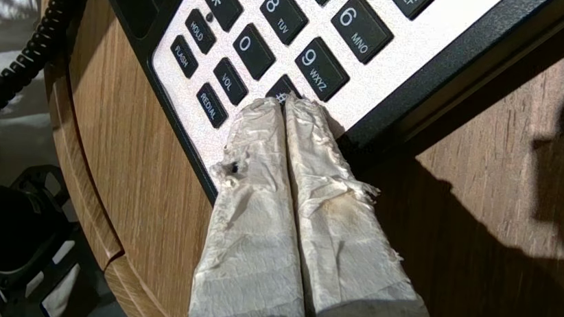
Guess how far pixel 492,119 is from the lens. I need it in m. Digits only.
0.134
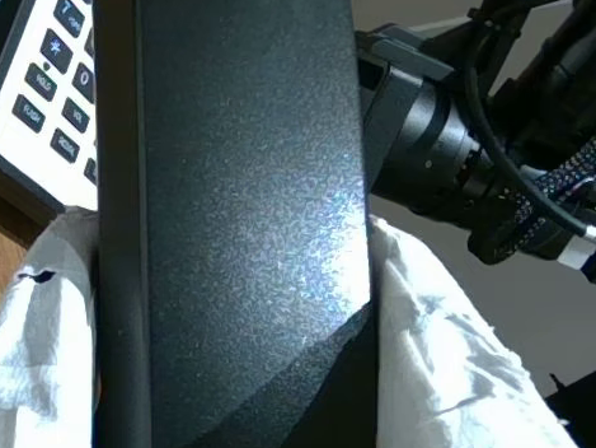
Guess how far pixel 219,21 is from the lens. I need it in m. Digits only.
0.102
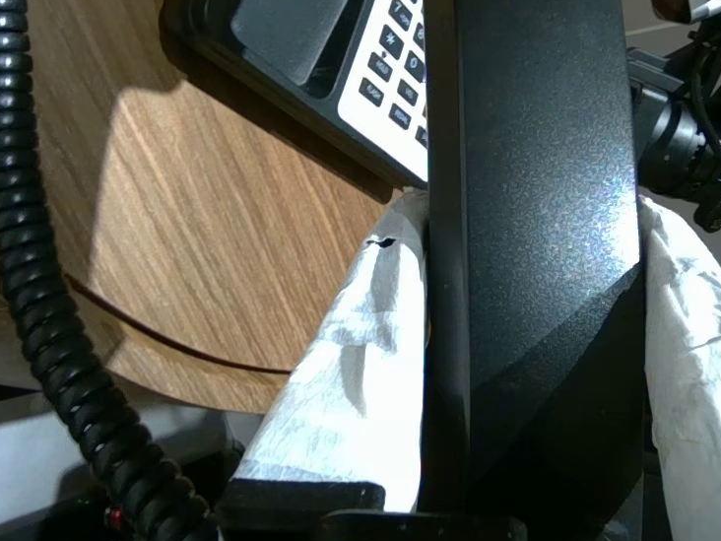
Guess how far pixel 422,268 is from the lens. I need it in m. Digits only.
0.094
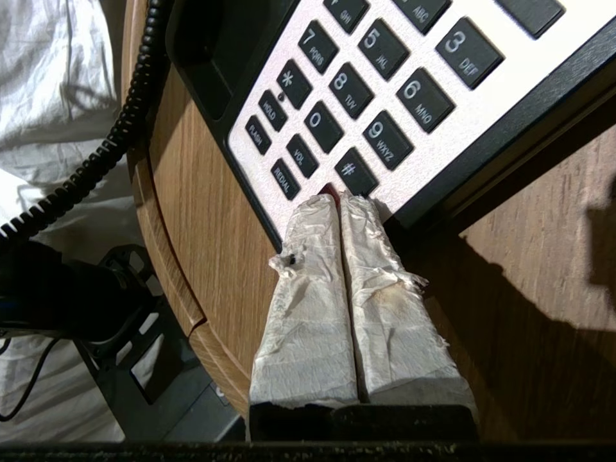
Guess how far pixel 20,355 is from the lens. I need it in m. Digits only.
0.615
